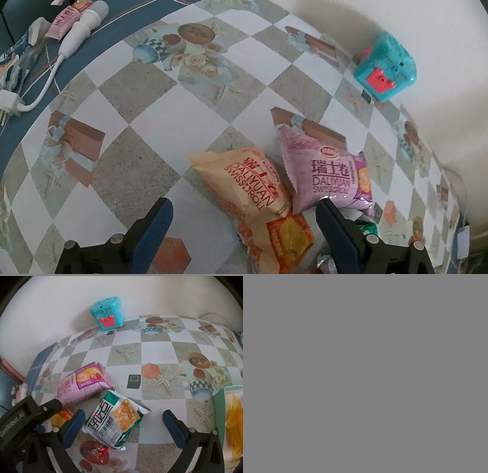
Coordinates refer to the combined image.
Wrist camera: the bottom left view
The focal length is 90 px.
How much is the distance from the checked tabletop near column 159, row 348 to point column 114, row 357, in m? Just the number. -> 0.092
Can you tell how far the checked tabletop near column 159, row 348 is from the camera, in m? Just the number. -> 0.164
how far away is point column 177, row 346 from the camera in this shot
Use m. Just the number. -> 0.157
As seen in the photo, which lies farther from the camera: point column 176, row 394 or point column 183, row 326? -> point column 183, row 326
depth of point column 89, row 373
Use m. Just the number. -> 0.131
